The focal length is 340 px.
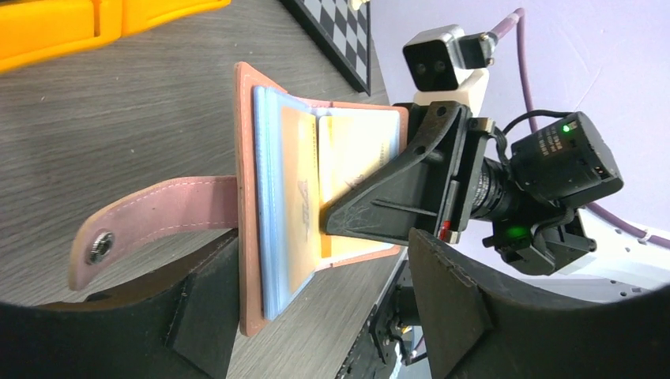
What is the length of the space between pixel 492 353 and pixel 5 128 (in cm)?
23.8

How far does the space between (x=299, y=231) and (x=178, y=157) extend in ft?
0.489

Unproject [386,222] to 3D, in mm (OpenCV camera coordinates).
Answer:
(33, 20, 215)

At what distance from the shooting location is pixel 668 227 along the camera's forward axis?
61.8 cm

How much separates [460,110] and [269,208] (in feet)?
0.494

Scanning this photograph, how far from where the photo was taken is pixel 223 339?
11.0cm

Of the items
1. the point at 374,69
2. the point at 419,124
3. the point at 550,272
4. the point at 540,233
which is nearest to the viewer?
the point at 419,124

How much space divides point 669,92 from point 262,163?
740 millimetres

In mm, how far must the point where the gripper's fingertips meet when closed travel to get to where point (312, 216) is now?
37

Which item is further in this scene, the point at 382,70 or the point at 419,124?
the point at 382,70

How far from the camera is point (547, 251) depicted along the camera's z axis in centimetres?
29.9

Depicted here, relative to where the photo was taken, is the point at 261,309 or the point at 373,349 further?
the point at 373,349

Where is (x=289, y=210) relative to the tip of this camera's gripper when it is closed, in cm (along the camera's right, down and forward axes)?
(-1.7, -0.9, 0.3)

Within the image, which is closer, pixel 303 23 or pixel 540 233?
pixel 540 233

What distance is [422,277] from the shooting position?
125 mm

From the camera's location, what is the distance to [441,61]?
0.243 m

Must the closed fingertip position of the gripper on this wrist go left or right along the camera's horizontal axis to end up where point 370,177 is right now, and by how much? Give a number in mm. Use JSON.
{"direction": "right", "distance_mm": 25}

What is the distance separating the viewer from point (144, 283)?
0.082 m

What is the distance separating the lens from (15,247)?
17.0 centimetres

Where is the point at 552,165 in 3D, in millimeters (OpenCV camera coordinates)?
(164, -19, 254)

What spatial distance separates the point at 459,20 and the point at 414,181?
0.561 m

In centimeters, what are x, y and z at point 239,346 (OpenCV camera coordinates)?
(-7.9, 13.0, 28.2)

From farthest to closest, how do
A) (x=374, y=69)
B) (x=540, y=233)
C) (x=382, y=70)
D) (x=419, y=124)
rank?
1. (x=382, y=70)
2. (x=374, y=69)
3. (x=540, y=233)
4. (x=419, y=124)

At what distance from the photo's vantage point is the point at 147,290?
2.97 inches

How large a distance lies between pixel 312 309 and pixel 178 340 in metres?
0.315

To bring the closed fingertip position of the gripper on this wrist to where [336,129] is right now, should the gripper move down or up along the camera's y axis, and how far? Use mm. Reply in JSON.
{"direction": "up", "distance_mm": 54}

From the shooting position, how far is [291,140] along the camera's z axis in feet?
0.512
